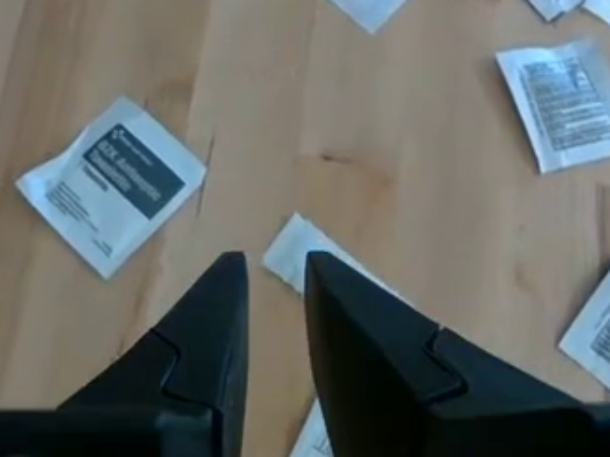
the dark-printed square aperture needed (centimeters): 6
